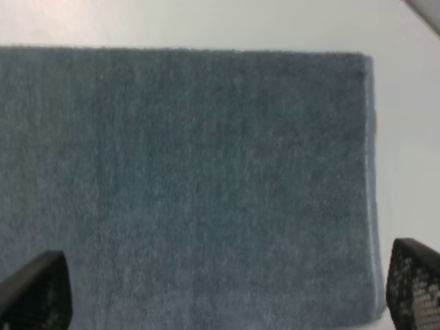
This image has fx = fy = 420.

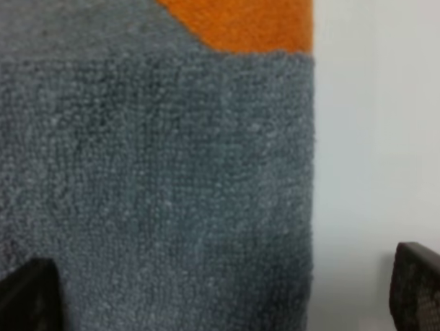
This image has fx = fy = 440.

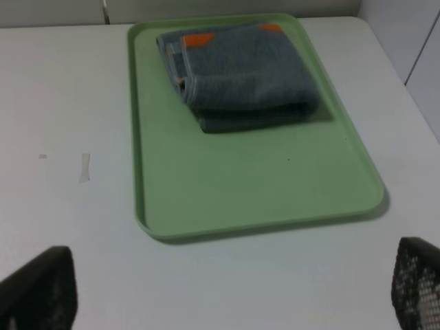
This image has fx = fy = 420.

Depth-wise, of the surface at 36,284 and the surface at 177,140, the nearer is the surface at 36,284.
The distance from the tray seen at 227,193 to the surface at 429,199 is 22 centimetres.
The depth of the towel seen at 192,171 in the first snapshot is 27 centimetres.
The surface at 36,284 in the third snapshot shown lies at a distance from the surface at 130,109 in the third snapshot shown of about 45 centimetres.
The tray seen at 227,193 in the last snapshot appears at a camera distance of 46 centimetres.
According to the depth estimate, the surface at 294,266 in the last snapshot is 41 centimetres from the camera.
